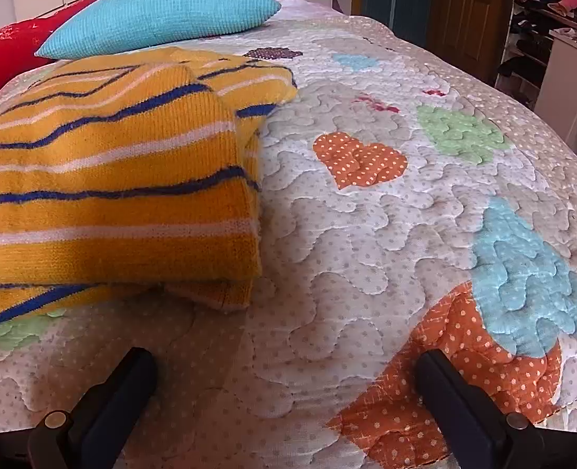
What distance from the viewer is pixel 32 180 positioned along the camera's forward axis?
0.333 ft

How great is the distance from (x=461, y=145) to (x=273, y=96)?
138 millimetres

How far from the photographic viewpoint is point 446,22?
7.030 feet

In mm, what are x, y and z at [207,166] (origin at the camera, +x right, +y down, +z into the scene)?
(-28, -24, 106)

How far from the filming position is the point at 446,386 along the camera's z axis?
0.256 ft

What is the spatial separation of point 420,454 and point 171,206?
0.113 metres

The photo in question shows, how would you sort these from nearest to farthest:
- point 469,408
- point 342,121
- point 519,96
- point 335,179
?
point 469,408 < point 335,179 < point 342,121 < point 519,96

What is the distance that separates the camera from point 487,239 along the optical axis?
13.8 cm

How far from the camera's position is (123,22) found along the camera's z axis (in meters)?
0.402

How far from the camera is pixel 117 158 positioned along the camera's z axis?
4.30 inches

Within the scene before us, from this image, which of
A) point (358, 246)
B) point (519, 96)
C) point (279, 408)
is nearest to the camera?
point (279, 408)

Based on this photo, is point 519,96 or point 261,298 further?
point 519,96

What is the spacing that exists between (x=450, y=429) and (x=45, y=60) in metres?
1.047

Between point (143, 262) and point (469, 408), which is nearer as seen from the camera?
point (469, 408)

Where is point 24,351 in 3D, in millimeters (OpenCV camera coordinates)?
(-114, 48, 97)

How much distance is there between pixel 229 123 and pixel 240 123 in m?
0.019

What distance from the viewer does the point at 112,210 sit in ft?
0.317

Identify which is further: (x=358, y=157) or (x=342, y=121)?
(x=342, y=121)

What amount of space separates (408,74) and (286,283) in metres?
0.295

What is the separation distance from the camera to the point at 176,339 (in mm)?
108

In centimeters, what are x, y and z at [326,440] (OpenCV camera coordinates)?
(1.2, 6.2, 8.3)

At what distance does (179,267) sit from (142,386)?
41 mm

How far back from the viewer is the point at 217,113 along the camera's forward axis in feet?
0.369
